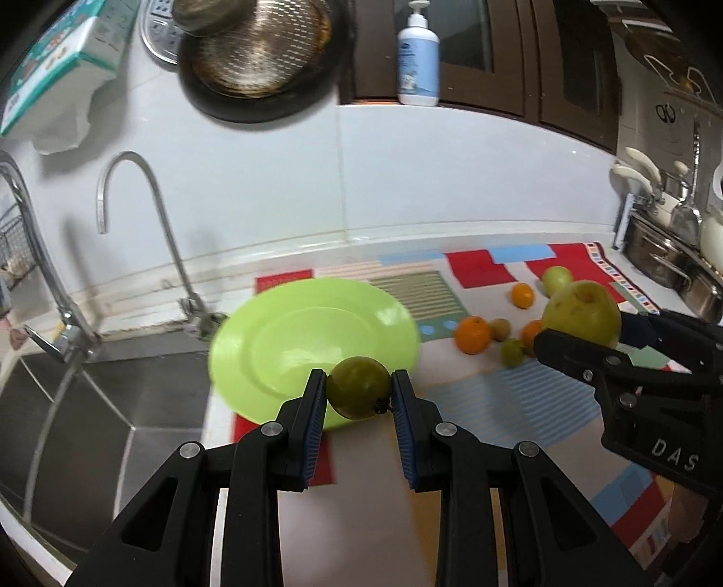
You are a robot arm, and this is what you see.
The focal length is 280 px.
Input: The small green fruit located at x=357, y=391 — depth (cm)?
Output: ~10.8 cm
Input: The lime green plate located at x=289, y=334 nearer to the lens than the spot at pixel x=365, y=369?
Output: no
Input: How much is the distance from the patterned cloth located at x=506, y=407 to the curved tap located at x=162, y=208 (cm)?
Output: ~40.9 cm
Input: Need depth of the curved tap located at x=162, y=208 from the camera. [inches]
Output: ~9.4 in
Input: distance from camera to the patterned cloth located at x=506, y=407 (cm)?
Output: ~21.9 cm
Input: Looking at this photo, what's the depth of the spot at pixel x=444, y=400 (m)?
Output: ~0.234 m
